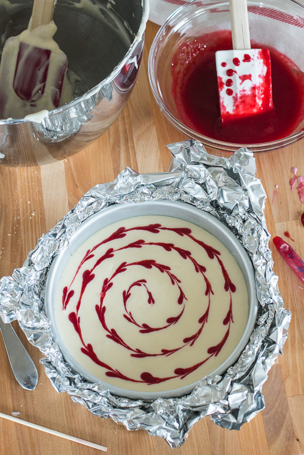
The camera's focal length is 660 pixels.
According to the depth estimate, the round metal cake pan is 764 mm from the camera.
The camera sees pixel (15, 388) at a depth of 725 mm.
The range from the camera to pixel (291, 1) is 828 mm.
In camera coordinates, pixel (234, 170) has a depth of 735 mm.
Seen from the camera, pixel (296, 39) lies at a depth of 839 mm.
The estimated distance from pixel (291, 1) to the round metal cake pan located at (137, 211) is 333 mm.
